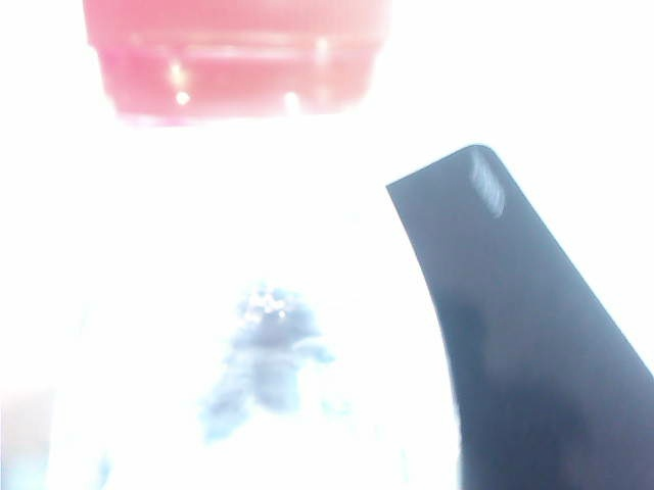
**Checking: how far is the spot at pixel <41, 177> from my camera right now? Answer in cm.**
Approximately 38.4 centimeters.

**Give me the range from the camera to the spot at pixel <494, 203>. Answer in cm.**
Approximately 30.5 centimeters.

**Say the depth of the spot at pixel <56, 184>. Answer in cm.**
Approximately 38.2 centimeters.

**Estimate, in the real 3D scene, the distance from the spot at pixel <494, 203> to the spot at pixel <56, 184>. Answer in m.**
Approximately 0.341 meters.

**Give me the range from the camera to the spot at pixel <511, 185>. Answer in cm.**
Approximately 30.7 centimeters.

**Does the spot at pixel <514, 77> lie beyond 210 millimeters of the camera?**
Yep.

